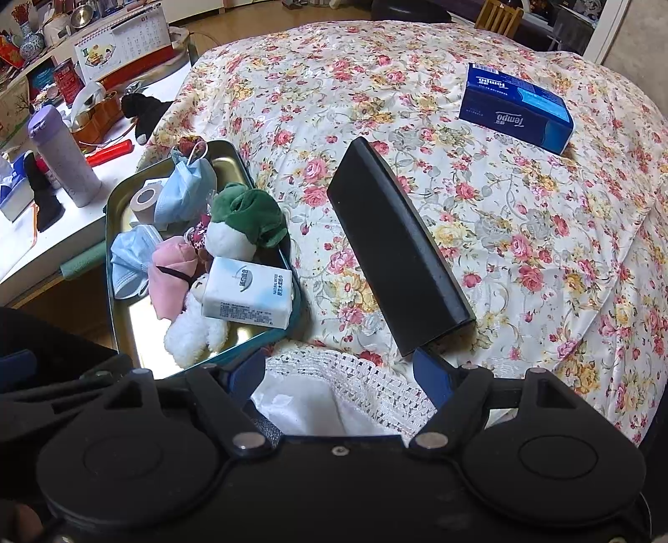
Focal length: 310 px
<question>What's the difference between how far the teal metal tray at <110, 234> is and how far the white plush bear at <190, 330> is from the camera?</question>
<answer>about 43 mm</answer>
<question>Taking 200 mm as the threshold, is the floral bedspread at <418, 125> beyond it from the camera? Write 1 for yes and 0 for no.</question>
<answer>1</answer>
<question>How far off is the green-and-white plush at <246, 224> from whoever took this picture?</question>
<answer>about 268 mm</answer>
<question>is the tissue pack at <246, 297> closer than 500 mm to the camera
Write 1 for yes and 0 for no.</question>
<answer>1</answer>
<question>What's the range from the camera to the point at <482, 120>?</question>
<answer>about 335 mm</answer>
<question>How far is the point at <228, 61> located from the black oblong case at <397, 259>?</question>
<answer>about 512 mm</answer>
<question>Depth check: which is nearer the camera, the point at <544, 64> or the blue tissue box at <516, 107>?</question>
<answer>the blue tissue box at <516, 107></answer>
